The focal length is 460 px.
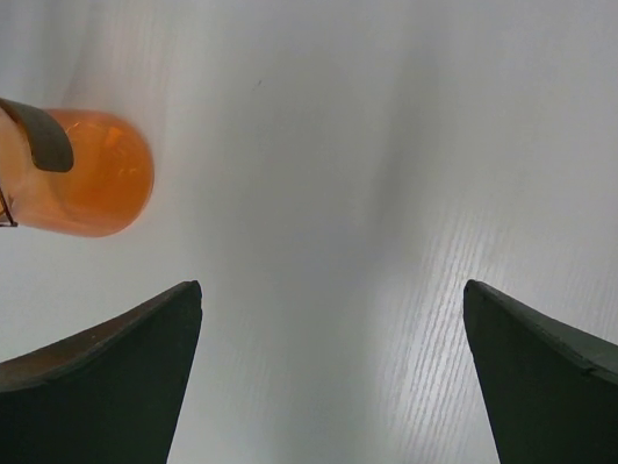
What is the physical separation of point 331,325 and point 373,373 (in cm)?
4.5

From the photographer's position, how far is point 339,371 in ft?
1.04

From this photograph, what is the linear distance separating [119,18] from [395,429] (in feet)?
1.16

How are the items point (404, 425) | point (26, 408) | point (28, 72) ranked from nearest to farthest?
1. point (26, 408)
2. point (404, 425)
3. point (28, 72)

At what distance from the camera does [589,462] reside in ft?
0.24

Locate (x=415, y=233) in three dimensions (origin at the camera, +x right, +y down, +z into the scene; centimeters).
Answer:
(7.2, 0.1, 30.4)

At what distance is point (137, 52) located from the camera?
0.33 meters

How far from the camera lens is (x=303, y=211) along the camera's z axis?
31.7 cm

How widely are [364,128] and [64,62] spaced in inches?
8.91

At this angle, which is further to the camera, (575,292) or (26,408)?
(575,292)

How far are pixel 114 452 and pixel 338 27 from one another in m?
0.29

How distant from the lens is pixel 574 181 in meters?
0.28

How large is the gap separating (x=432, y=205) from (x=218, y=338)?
17.9 cm

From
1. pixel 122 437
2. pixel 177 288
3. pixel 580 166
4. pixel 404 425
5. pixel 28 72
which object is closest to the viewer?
pixel 122 437

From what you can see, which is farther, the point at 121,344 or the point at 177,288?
the point at 177,288

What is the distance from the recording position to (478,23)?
11.43 inches

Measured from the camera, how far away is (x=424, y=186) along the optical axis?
0.30 metres

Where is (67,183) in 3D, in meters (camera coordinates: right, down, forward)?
(-0.135, -0.027, 0.261)

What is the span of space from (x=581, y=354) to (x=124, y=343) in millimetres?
91

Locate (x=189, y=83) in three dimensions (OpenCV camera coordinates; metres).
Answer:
(-0.084, -0.105, 0.326)

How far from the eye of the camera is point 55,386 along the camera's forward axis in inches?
2.91

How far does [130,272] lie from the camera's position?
1.121ft
